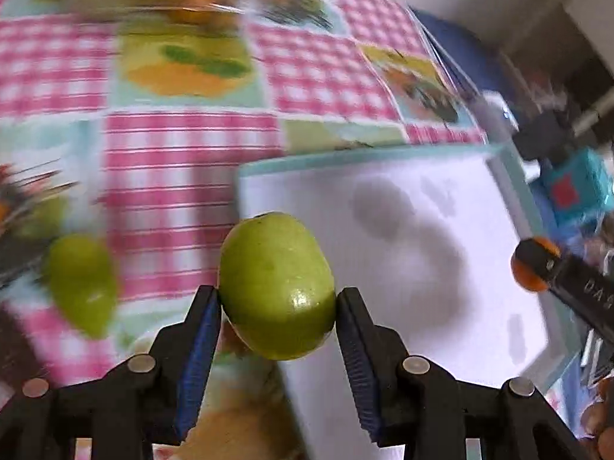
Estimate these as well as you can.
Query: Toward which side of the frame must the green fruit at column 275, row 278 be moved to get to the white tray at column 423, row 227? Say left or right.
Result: right
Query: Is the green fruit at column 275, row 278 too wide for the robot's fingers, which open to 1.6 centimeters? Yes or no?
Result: yes
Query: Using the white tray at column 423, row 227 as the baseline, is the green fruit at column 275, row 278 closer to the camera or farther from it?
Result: closer
